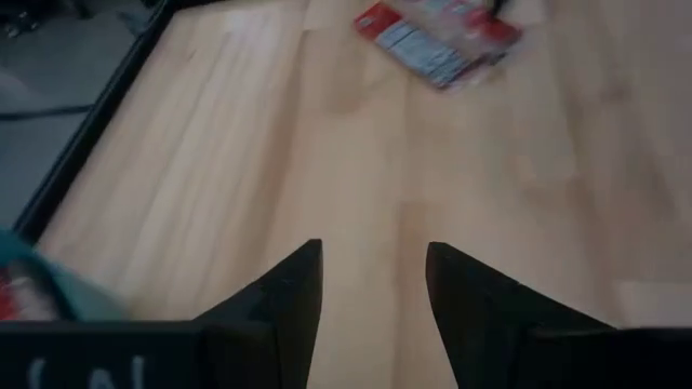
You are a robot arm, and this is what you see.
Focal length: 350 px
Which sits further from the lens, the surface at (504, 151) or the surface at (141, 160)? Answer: I'd go with the surface at (141, 160).
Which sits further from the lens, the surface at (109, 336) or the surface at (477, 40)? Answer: I'd go with the surface at (477, 40).
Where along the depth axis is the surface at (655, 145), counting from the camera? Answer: Roughly 25.0 cm from the viewpoint.
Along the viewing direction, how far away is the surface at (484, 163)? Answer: It's roughly 27.7 cm from the lens.
